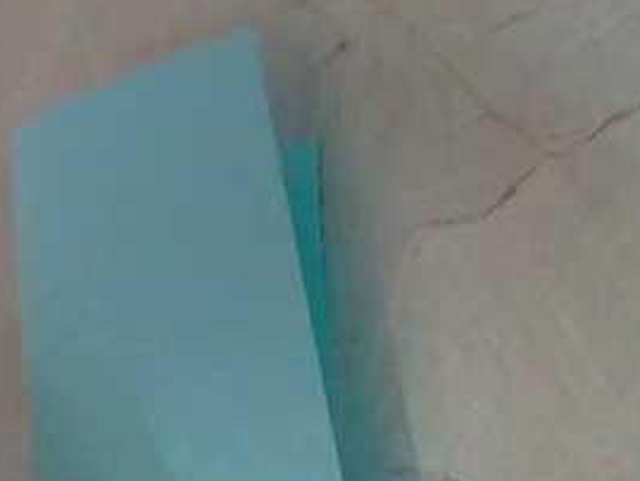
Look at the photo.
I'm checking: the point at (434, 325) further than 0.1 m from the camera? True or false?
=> true
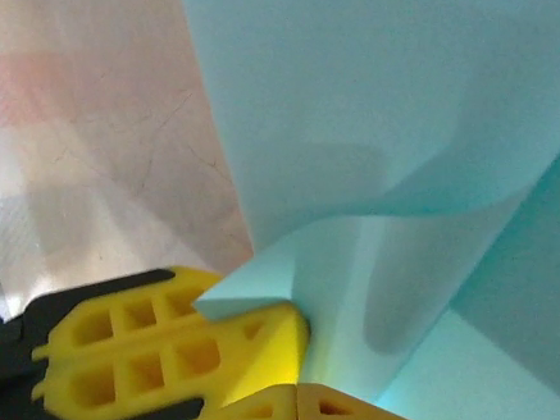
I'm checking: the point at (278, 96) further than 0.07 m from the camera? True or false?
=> true
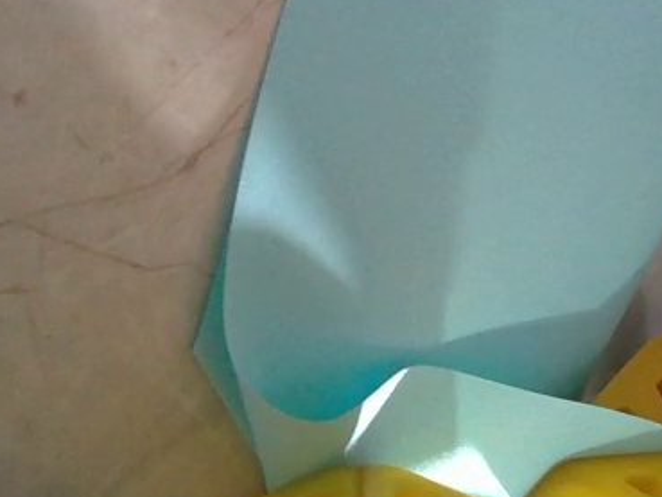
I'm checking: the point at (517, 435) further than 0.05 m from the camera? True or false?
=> true
